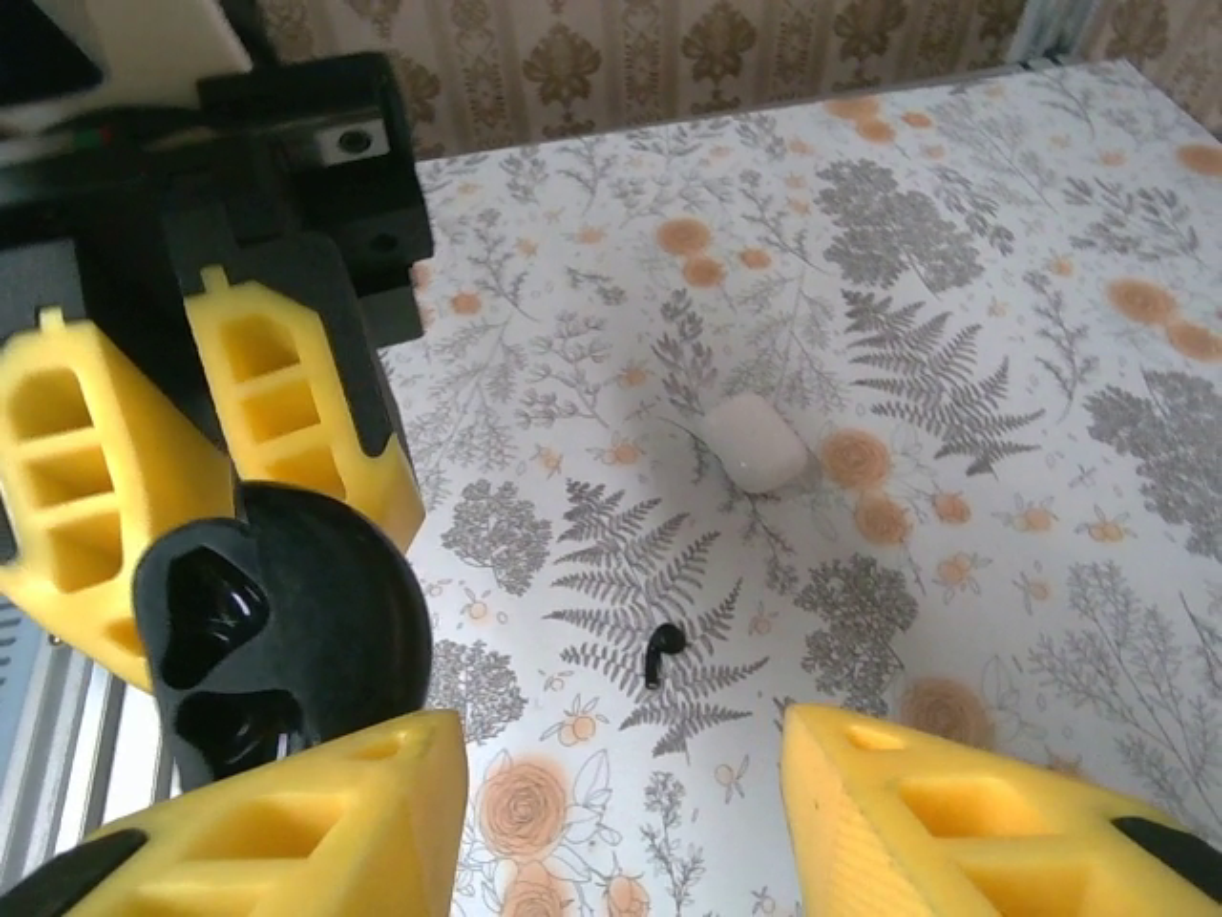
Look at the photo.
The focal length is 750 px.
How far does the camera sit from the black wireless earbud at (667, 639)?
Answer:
360 mm.
